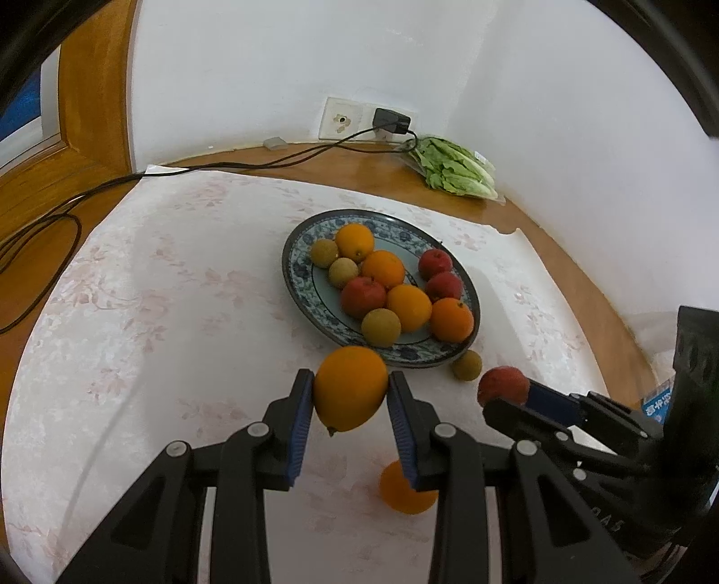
Q: Tell me if the big round orange fruit at <350, 380> would slide into a 3 in opening without touching the sides. True or false?
A: true
Q: Quick one: depth of the blue patterned plate? In inches, please.
A: The camera is 7.7 in from the blue patterned plate.
Q: From the camera, how far is the big round orange fruit at <350, 380>? In inches, please.
A: Looks like 4.2 in.
Q: What depth does the camera see the white floral cloth at? In inches, please.
A: I'd say 6.2 in.
Q: How far apart are the big round orange fruit at <350, 380> and the blue patterned plate at <418, 349> in real space, point to point? In inches, please.
A: That's roughly 4.0 in.
